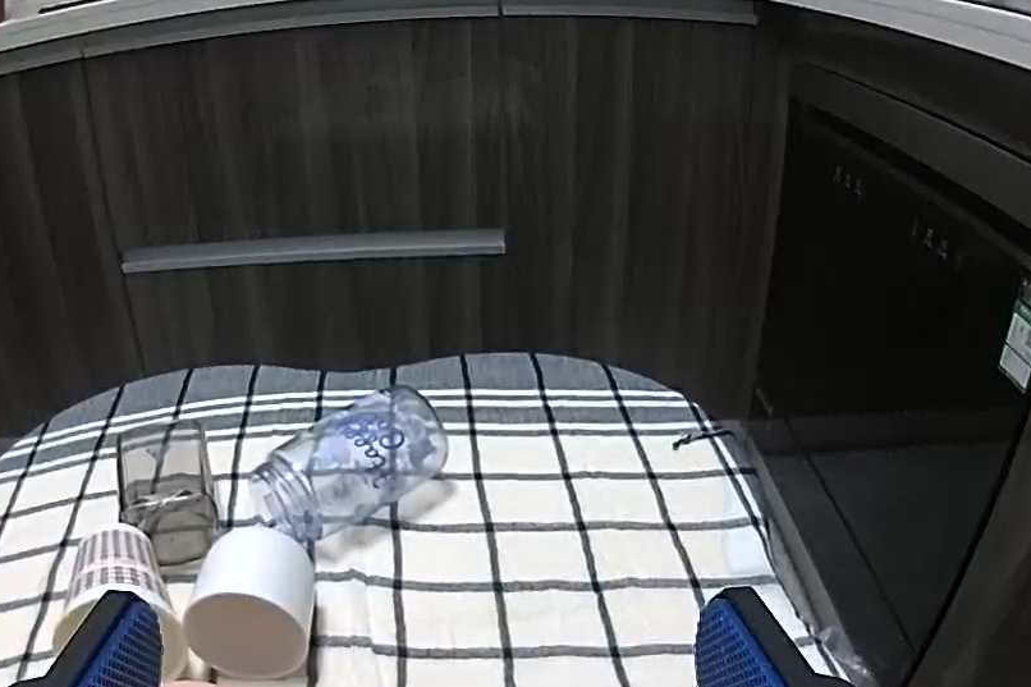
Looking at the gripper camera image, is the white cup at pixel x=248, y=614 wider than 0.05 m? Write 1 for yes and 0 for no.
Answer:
1
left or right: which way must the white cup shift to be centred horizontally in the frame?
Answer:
Right
